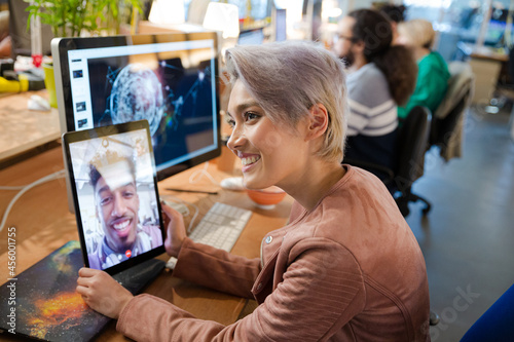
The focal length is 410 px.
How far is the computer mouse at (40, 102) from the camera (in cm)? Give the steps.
Edge pixels: (27, 105), (50, 107)
Physical size ≈ 9.1 cm
Size in pixels = √((50 - 27)² + (107 - 105)²) = 23 px
Depth = focal length × physical size / size in pixels = 410 × 9.1 / 23 = 162.2 cm
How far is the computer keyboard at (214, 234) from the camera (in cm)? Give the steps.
Edge pixels: (225, 203), (171, 269)
Physical size ≈ 25.8 cm
Size in pixels = √((225 - 171)² + (269 - 203)²) = 85 px
Depth = focal length × physical size / size in pixels = 410 × 25.8 / 85 = 124.4 cm
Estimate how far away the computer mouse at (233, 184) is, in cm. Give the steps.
Edge pixels: (220, 184), (243, 184)
Physical size ≈ 8.7 cm
Size in pixels = 243 - 220 = 23 px
Depth = focal length × physical size / size in pixels = 410 × 8.7 / 23 = 155.1 cm
